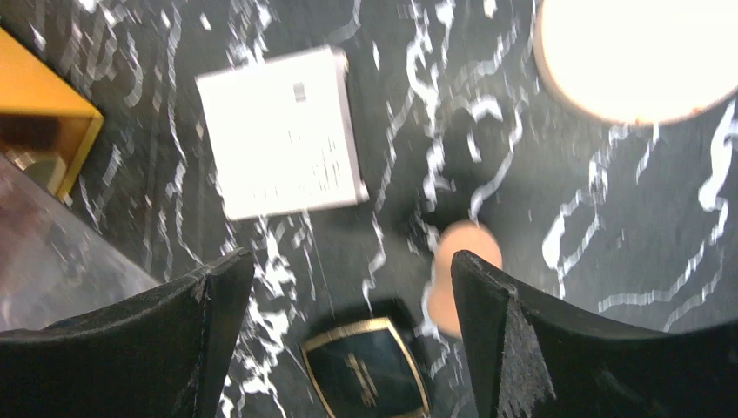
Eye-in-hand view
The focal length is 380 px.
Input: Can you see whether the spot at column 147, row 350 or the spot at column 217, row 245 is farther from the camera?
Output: Farther: the spot at column 217, row 245
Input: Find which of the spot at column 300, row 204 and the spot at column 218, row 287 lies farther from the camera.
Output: The spot at column 300, row 204 is the farther one.
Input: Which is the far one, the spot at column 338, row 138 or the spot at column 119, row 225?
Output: Looks like the spot at column 119, row 225.
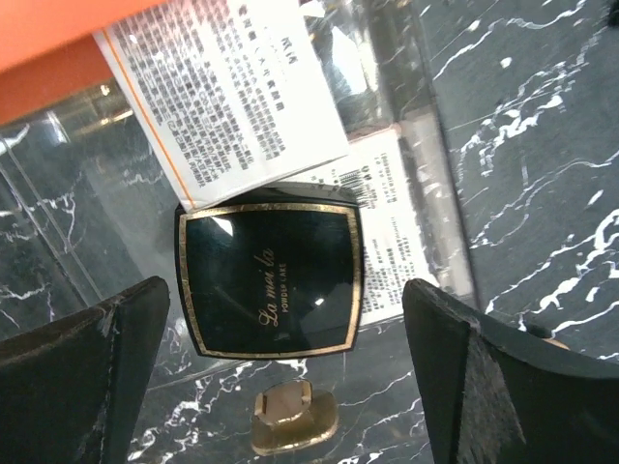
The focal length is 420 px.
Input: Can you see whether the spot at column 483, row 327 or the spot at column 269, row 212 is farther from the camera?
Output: Farther: the spot at column 269, row 212
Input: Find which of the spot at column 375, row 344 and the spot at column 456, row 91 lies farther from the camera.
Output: The spot at column 375, row 344 is the farther one.
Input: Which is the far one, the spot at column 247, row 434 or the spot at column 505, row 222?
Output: Looks like the spot at column 247, row 434.
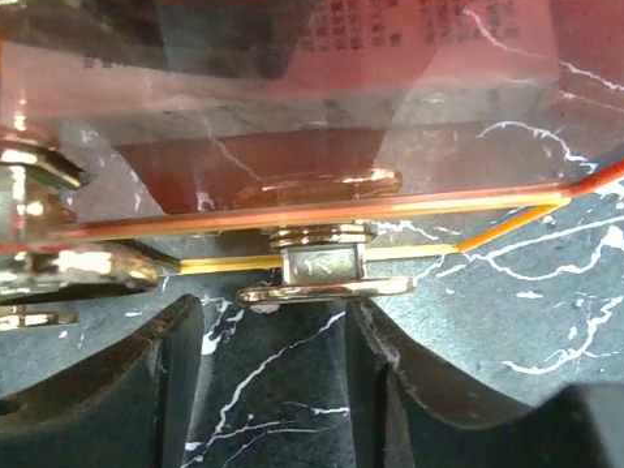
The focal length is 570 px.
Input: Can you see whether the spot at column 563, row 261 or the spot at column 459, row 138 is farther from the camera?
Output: Farther: the spot at column 563, row 261
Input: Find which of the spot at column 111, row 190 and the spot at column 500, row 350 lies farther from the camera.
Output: The spot at column 500, row 350 is the farther one.
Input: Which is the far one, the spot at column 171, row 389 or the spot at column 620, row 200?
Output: Looks like the spot at column 620, row 200.
